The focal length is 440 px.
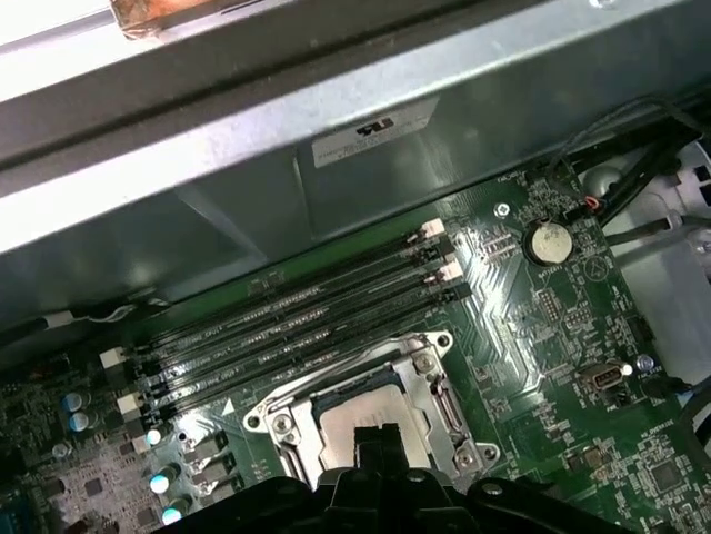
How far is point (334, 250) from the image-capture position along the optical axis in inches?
8.17

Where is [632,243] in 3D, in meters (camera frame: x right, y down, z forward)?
(0.151, -0.015, 0.236)

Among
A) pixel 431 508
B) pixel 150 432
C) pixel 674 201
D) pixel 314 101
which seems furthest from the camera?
pixel 674 201

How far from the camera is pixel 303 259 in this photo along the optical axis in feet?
0.679

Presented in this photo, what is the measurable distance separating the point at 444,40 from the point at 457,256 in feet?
0.514

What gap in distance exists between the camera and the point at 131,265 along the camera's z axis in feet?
0.449

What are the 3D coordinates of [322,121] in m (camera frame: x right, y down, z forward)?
(-0.004, -0.020, 0.060)

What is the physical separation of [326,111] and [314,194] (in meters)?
0.069

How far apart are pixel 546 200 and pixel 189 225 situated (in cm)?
17.3

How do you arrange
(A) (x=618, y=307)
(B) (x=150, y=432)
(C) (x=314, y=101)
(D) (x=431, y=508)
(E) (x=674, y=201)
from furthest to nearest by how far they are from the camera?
(E) (x=674, y=201) → (A) (x=618, y=307) → (B) (x=150, y=432) → (D) (x=431, y=508) → (C) (x=314, y=101)

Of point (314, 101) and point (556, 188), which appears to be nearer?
point (314, 101)

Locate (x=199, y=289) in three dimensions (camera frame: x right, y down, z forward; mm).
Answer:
(-70, 8, 200)

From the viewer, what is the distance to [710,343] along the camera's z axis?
0.751ft

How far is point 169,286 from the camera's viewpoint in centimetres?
18.4

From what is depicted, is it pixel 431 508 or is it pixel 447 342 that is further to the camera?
pixel 447 342

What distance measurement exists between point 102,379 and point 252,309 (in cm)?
7.4

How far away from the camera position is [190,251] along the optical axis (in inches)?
5.64

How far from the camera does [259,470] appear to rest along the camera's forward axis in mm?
197

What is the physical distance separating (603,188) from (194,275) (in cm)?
21.0

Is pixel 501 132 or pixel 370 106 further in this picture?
pixel 501 132

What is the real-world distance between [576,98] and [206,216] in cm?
12.1

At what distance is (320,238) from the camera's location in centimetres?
19.5

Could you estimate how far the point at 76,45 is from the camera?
232mm
